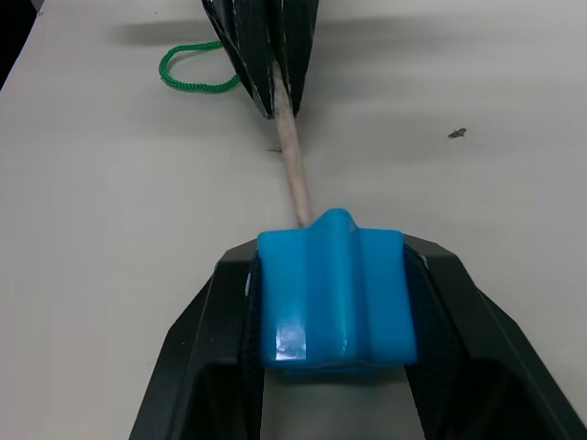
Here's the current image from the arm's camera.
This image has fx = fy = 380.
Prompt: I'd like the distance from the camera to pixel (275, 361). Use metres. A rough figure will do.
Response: around 0.07 metres

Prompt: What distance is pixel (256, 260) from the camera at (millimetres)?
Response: around 79 millimetres

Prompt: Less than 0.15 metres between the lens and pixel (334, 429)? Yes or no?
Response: yes

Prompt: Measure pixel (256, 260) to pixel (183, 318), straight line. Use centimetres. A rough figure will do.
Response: around 2 centimetres

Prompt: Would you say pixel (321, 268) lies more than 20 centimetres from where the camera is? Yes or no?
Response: no

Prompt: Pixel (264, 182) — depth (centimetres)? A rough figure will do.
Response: around 11 centimetres

